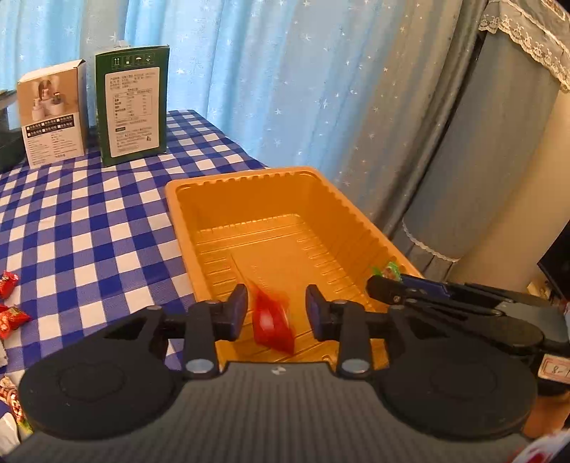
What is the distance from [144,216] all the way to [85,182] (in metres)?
0.150

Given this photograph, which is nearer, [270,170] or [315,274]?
[315,274]

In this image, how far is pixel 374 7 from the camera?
0.621m

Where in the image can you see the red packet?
[273,326]

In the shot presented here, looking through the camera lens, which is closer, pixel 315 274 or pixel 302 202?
pixel 315 274

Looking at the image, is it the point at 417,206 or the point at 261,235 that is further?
the point at 417,206

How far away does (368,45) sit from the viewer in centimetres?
73.5

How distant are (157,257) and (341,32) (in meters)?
0.822

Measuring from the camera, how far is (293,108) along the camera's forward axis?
803 mm

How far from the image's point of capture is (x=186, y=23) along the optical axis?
507 mm

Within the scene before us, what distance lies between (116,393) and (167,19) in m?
0.754

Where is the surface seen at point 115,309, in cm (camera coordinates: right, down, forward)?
(-16.2, 8.6, 22.3)

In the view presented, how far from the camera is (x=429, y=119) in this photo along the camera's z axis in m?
0.929

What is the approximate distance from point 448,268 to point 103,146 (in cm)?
137.3

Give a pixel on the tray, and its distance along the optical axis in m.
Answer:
(249, 199), 0.346 m

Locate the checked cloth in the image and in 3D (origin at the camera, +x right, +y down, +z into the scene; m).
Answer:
[89, 214], at (-0.262, -0.015, 0.304)

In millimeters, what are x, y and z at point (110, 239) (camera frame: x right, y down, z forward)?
(-209, 18, 286)

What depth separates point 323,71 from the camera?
2.410 ft

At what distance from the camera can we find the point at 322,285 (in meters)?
0.304

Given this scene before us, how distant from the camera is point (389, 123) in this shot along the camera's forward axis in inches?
38.29
